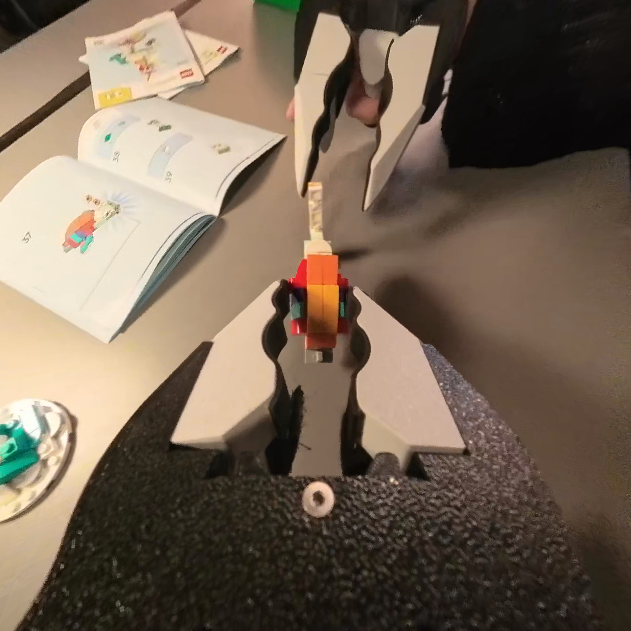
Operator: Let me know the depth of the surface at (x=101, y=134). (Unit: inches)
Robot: 9.9 in
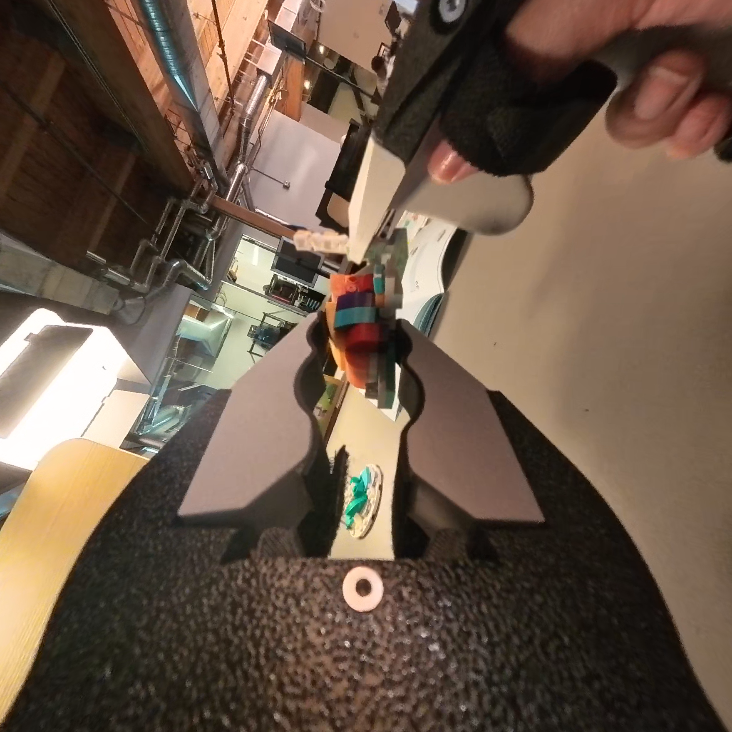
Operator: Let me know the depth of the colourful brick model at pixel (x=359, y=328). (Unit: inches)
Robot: 4.8 in
